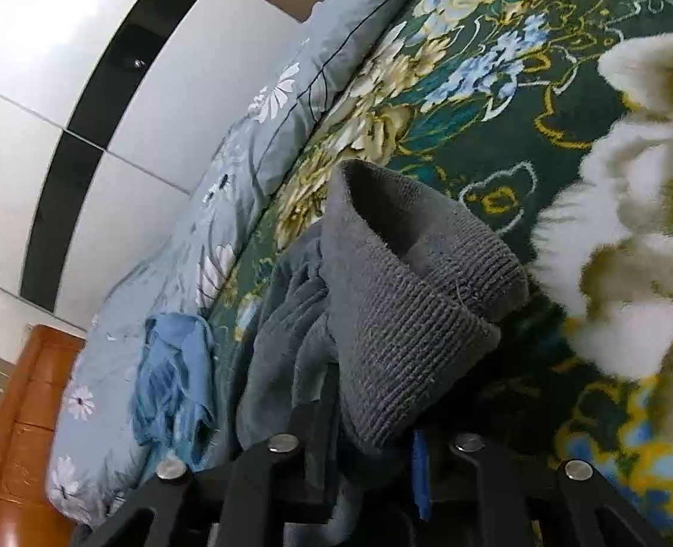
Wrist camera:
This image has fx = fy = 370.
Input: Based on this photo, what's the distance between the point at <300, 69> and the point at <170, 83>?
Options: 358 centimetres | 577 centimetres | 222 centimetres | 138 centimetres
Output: 138 centimetres
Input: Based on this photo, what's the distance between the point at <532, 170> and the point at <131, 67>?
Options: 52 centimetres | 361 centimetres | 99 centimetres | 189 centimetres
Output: 189 centimetres
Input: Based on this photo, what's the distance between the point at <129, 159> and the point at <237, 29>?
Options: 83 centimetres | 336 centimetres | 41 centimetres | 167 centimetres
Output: 83 centimetres
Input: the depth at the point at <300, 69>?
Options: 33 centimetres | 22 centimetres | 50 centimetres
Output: 50 centimetres
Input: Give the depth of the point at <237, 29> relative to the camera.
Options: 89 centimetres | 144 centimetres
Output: 144 centimetres
